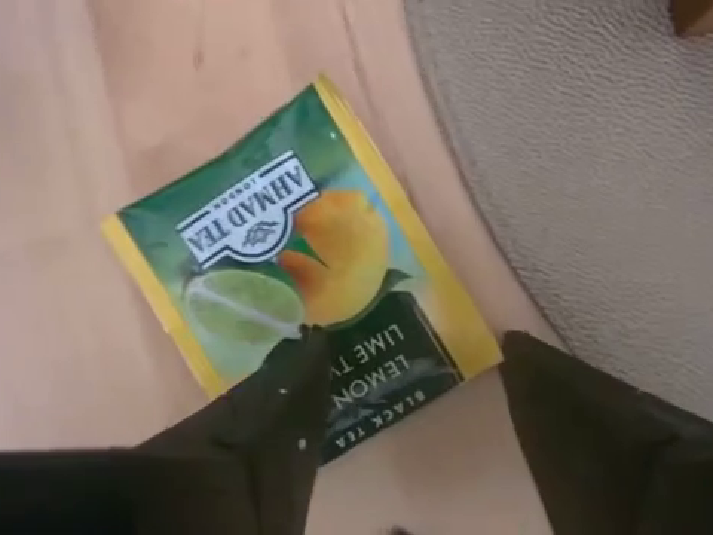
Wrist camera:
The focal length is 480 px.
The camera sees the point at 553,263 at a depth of 4.2 inches.
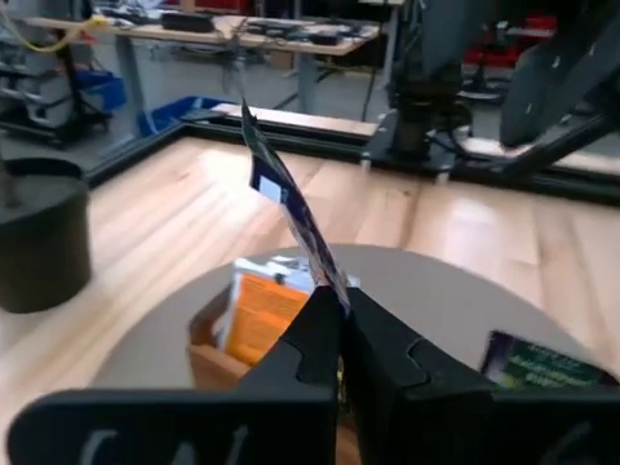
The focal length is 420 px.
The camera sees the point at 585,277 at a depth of 16.1 inches.
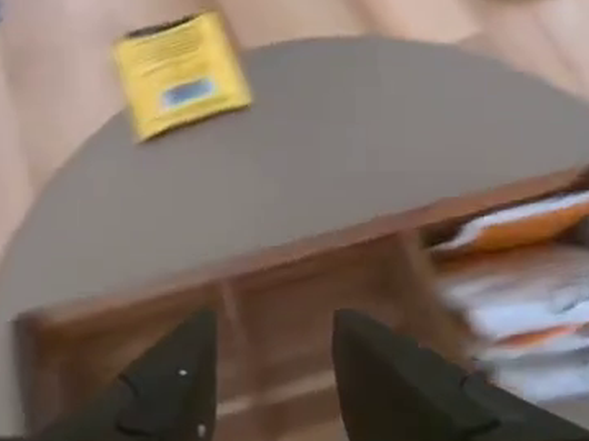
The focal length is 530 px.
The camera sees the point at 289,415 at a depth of 8.0 inches.
